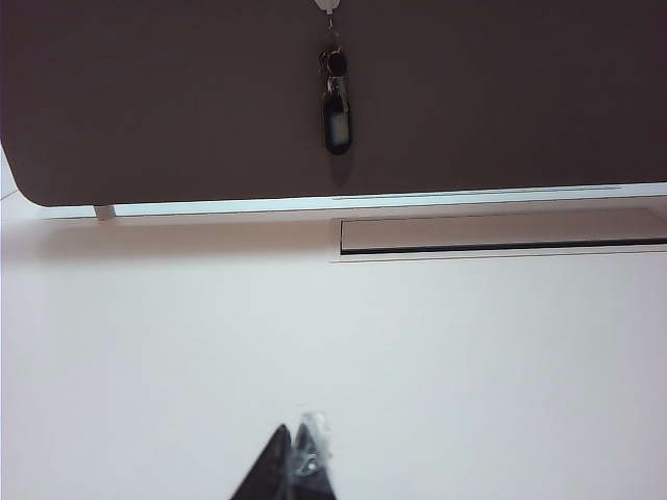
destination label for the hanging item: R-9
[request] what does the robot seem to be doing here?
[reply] reaching toward a hanging tag
[request] Relative to the camera, is point (637, 204) farther off than point (570, 290)?
[reply] Yes
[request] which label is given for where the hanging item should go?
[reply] the hanging item should go to R-9.
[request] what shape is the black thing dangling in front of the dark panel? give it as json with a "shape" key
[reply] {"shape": "elongated with rounded ends"}
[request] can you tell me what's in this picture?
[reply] a small black tag-like item hangs from a hook in front of a dark panel, with a white wall behind and the dark tip of a gripper at the bottom.
